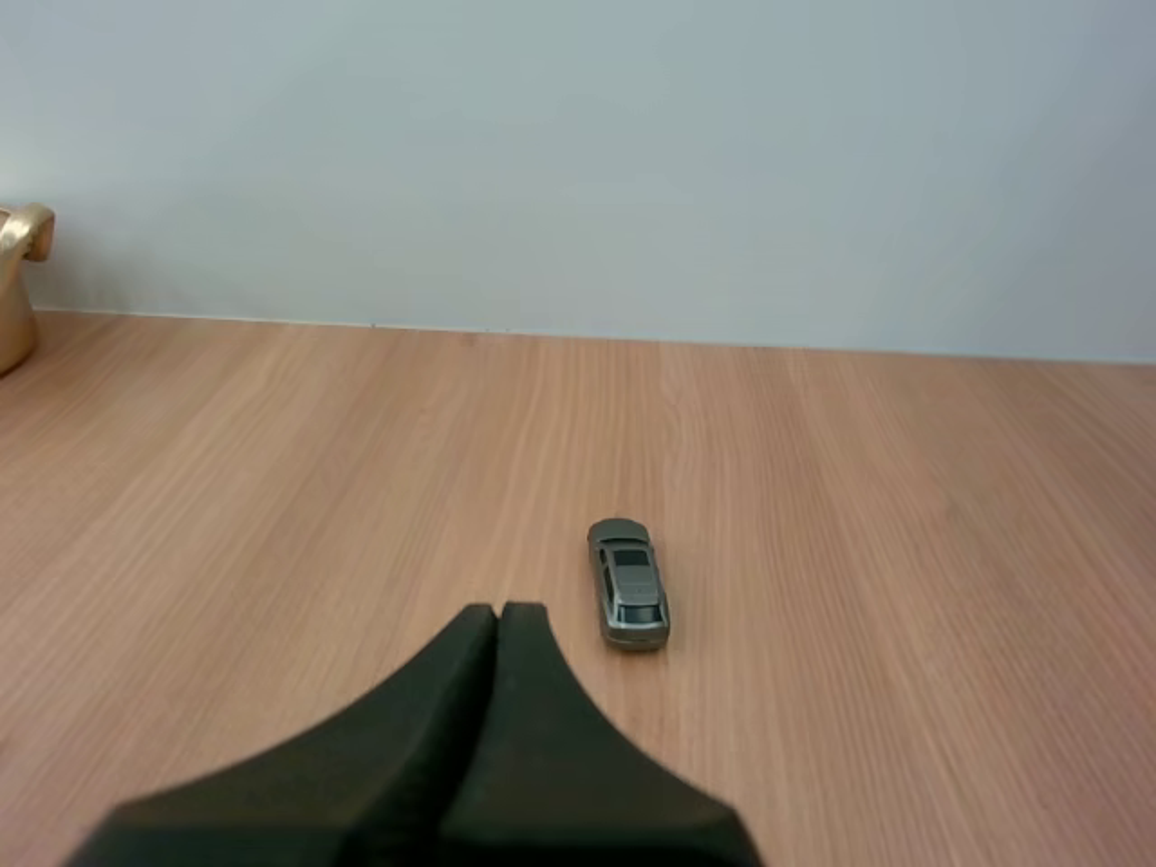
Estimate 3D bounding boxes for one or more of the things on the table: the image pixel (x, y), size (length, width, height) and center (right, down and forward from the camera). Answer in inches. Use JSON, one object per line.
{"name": "gray toy car", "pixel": [634, 615], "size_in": [2.3, 1.0, 0.9], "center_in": [0.7, 2.4, 11.2]}

